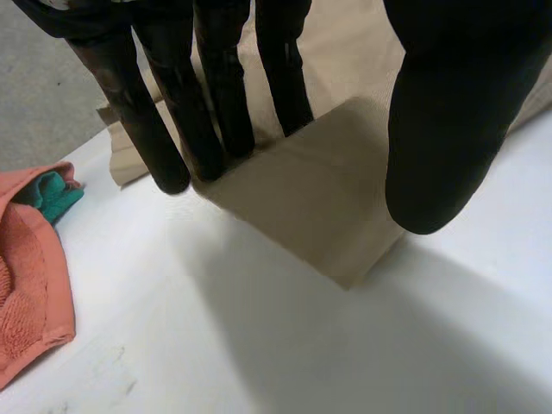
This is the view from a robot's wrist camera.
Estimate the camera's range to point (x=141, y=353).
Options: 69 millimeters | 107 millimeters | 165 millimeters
165 millimeters
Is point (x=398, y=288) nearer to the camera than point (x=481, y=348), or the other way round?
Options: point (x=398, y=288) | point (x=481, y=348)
point (x=481, y=348)
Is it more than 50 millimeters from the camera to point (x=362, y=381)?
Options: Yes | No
Yes
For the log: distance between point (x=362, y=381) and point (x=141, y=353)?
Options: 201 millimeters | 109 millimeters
109 millimeters
